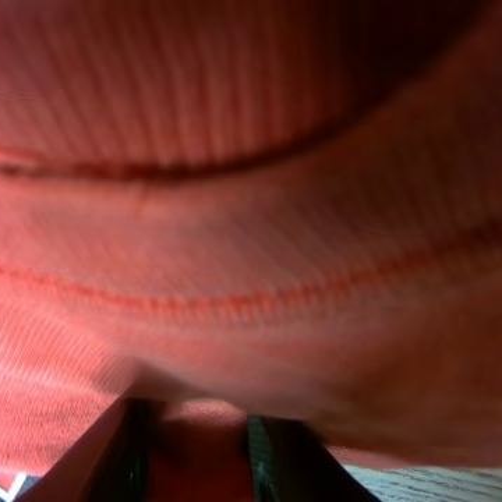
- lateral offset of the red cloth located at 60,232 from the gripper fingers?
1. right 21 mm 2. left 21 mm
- 2. left 21 mm
